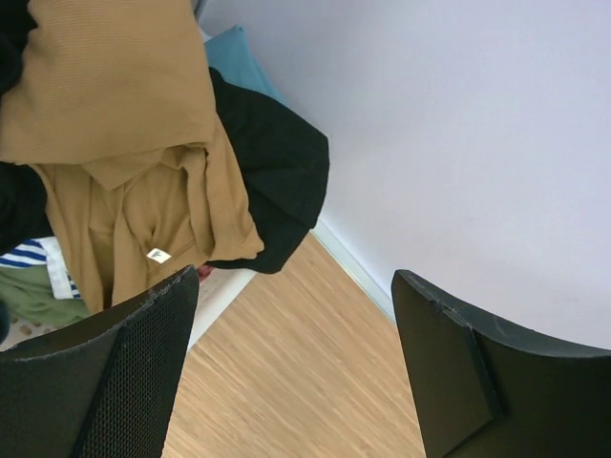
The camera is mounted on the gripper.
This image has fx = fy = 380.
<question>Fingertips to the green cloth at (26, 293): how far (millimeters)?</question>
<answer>I'd put it at 281 mm.</answer>
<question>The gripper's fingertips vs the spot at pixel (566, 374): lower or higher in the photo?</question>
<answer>The gripper's fingertips are higher in the photo.</answer>
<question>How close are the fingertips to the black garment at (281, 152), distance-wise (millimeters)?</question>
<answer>I estimate 245 mm.</answer>
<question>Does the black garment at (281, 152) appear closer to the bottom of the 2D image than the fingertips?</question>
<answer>No.</answer>
